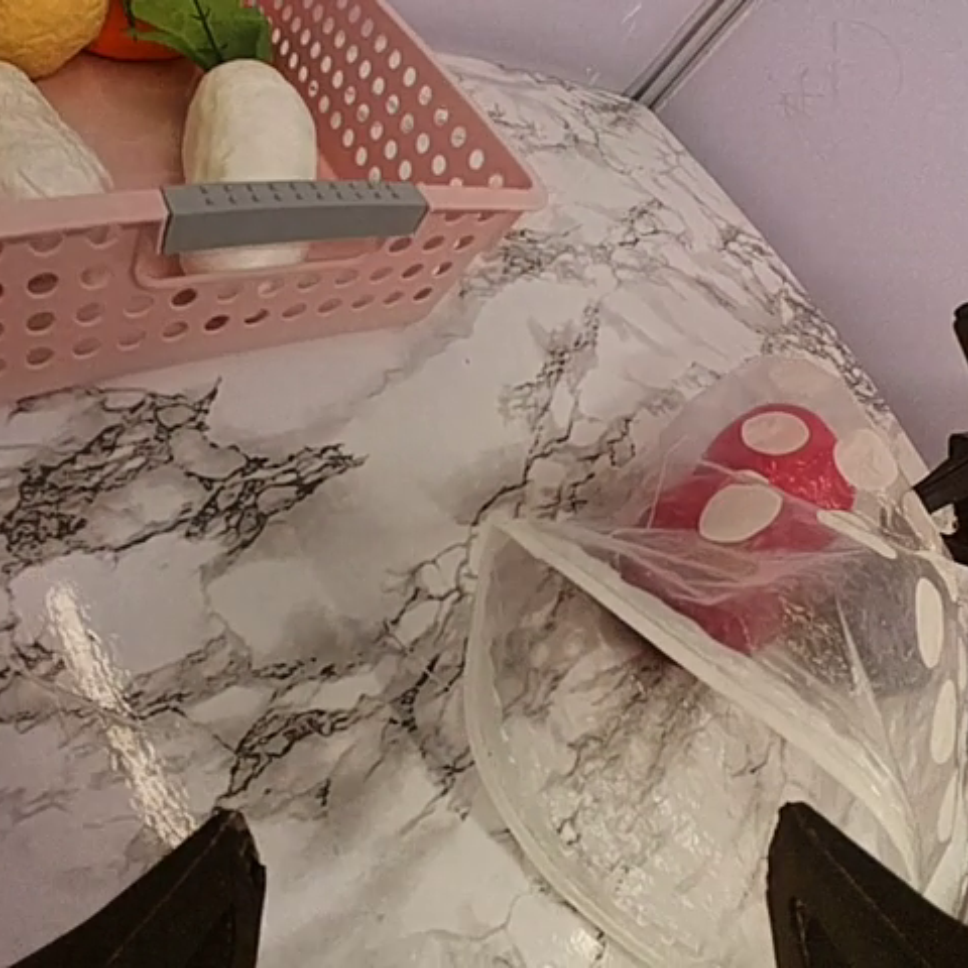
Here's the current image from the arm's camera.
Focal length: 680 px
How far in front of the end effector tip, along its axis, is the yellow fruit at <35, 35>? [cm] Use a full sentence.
The along-axis distance from the fingertips to the yellow fruit at <35, 35> works out to 18.6 centimeters.

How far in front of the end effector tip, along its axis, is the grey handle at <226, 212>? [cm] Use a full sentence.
The along-axis distance from the fingertips to the grey handle at <226, 212> works out to 9.6 centimeters.

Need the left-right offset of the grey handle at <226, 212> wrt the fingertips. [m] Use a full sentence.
Relative to the jaws, the side-to-side position of the grey handle at <226, 212> is 0.068 meters left.

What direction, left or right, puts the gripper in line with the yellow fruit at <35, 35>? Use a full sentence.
The yellow fruit at <35, 35> is positioned to the gripper's left.

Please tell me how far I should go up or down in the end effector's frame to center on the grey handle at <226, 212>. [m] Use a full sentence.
The up/down move of the end effector in its own frame that lines it up with the grey handle at <226, 212> is 0.089 meters up.

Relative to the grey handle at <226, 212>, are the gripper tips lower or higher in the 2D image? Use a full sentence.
In the 2D image, the gripper tips appear lower than the grey handle at <226, 212>.

